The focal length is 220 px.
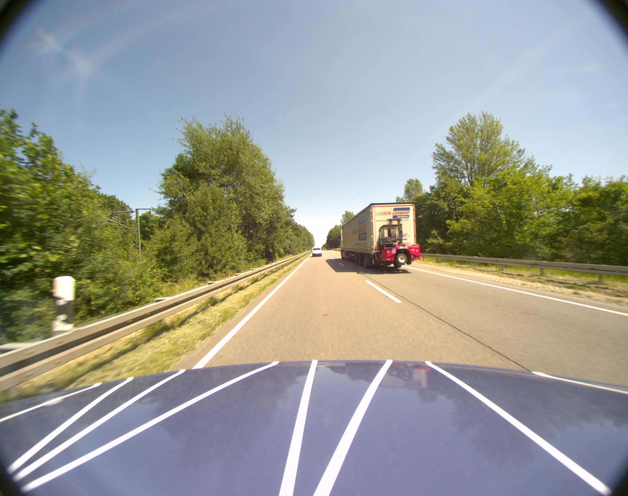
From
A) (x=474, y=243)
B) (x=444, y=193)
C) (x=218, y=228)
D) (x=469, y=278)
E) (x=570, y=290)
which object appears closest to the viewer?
(x=570, y=290)

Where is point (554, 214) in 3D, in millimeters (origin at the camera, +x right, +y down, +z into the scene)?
(17399, -2585, 16043)

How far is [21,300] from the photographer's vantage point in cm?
428

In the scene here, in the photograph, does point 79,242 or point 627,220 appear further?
point 627,220

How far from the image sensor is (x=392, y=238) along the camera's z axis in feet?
34.1

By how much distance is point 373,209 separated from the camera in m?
12.1

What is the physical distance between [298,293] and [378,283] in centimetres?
358

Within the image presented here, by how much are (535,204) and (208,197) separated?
20.7m

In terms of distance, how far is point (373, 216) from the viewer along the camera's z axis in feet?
39.6

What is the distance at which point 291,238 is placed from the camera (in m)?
52.1

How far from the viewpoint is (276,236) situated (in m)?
25.8

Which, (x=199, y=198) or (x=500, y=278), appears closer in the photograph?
(x=500, y=278)

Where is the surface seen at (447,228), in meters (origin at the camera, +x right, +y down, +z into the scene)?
(16.41, -2.76, 27.40)

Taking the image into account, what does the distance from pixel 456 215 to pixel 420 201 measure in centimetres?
1958

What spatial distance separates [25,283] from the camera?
13.7 feet

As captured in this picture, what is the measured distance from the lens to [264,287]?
946 centimetres

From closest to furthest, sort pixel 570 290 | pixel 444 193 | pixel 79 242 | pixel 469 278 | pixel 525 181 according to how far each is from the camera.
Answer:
pixel 79 242
pixel 570 290
pixel 469 278
pixel 525 181
pixel 444 193

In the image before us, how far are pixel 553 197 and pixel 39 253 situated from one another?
80.3 ft

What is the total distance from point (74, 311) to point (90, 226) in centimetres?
172

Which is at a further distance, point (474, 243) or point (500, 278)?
point (474, 243)

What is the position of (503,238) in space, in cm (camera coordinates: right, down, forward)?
(1480, -94, 1735)

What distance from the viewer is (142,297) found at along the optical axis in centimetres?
687

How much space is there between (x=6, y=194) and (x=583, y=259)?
20.6 meters
